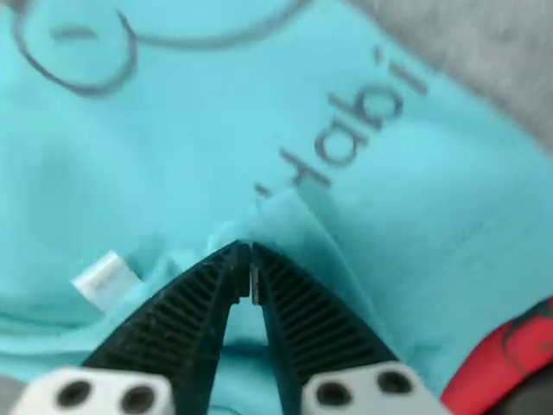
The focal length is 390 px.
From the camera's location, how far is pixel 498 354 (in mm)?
137

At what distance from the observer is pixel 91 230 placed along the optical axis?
0.133 meters

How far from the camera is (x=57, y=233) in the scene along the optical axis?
0.133 metres

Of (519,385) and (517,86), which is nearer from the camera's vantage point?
(517,86)

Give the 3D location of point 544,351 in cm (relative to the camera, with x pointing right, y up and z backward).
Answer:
(9.3, -5.0, -13.2)

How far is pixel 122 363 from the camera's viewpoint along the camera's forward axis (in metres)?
0.082

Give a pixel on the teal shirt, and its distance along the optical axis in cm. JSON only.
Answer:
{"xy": [174, 164], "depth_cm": 12.5}

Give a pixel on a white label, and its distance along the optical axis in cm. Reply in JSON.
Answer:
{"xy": [104, 278], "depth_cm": 13.7}

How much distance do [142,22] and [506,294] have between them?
0.141 meters

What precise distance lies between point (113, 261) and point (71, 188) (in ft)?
0.093

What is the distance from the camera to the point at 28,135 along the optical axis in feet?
0.397

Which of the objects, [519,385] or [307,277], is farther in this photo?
[519,385]

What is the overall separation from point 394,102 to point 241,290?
75 mm

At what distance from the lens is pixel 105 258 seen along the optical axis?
137 millimetres

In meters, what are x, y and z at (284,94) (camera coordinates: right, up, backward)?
(0.004, 0.032, -0.116)

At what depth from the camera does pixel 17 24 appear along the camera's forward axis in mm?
110

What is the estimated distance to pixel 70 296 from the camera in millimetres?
142

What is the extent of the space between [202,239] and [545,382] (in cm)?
13.0
